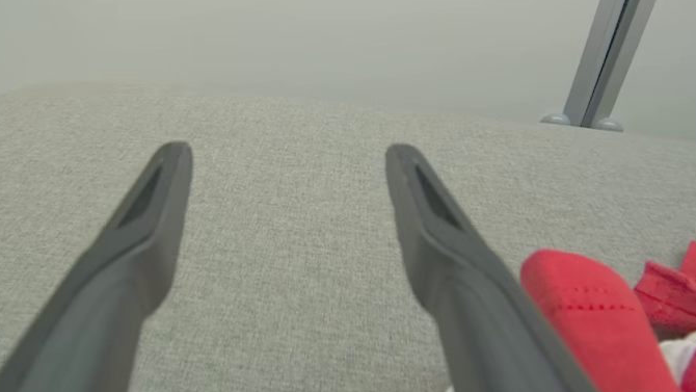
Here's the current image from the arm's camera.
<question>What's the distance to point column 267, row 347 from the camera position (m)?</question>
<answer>0.225</answer>
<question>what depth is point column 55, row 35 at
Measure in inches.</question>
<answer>28.7</answer>
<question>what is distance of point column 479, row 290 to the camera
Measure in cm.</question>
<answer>7.7</answer>
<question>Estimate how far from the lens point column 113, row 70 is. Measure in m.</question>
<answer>0.755</answer>
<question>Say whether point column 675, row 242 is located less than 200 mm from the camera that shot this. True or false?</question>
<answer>False</answer>
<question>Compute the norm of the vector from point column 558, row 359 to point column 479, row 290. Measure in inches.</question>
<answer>0.5</answer>
